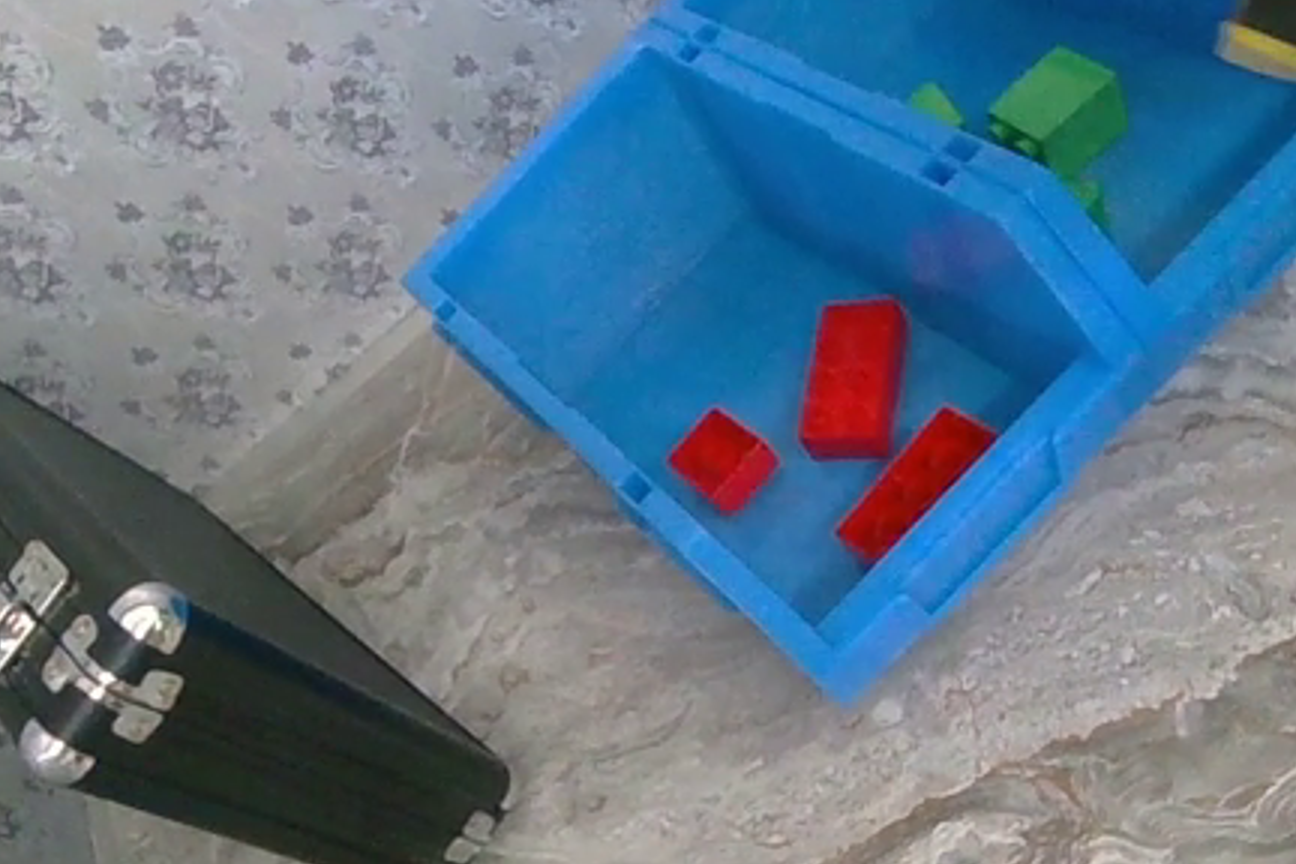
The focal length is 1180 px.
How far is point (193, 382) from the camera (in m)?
0.668
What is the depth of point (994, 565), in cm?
43.0
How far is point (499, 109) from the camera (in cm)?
63.0
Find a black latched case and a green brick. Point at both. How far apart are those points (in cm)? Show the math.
Black latched case: at (163, 676), depth ≈ 33.6 cm
Green brick: at (1057, 118), depth ≈ 45.8 cm
Difference in the image plane ≈ 37.0 cm
Depth difference = 45.8 - 33.6 = 12.2 cm
Total distance = sqrt(difference in the image plane^2 + depth difference^2) = sqrt(37.0^2 + 12.2^2) = 39.0 cm
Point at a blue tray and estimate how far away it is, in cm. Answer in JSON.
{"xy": [745, 178], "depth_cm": 52.7}
